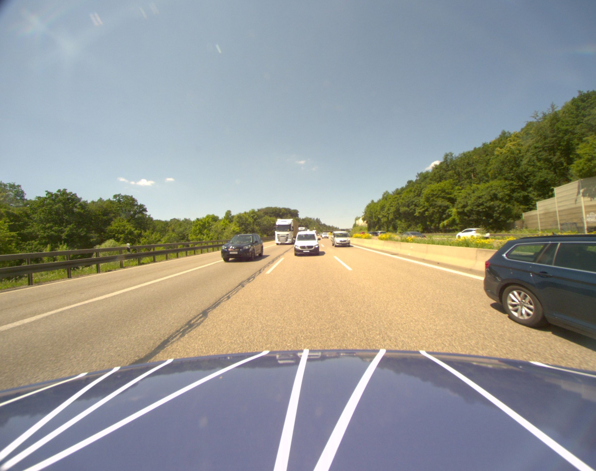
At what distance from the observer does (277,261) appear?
46.8 feet

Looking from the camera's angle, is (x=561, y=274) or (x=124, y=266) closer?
(x=561, y=274)

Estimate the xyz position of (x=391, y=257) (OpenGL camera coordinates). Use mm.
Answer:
(6166, -1440, -14607)

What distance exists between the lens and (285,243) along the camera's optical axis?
34.4 m

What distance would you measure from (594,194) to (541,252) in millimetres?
29234

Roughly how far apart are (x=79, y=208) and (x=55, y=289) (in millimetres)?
65206

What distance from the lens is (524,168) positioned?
44.5 meters

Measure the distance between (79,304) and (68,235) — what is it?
61.2 metres

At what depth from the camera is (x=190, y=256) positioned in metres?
20.1

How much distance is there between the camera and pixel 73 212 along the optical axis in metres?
52.5

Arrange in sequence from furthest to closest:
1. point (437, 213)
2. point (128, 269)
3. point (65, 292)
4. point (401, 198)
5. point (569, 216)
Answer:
point (401, 198) → point (437, 213) → point (569, 216) → point (128, 269) → point (65, 292)

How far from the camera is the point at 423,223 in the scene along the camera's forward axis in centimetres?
5512

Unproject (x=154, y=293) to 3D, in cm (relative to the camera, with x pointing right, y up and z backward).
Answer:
(-439, -177, -714)

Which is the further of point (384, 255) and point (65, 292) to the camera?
point (384, 255)

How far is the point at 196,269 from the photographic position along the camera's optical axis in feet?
38.8

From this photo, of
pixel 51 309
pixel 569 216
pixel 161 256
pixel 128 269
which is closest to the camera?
pixel 51 309

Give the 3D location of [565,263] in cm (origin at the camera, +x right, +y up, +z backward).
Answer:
(391, -41, -315)

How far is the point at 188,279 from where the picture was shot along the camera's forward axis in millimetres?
9129

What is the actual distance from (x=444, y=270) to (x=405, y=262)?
3.01 metres

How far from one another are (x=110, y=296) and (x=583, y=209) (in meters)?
36.2

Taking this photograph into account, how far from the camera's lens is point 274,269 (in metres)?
11.1

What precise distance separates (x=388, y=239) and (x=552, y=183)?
44700 millimetres

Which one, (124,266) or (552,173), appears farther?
(552,173)
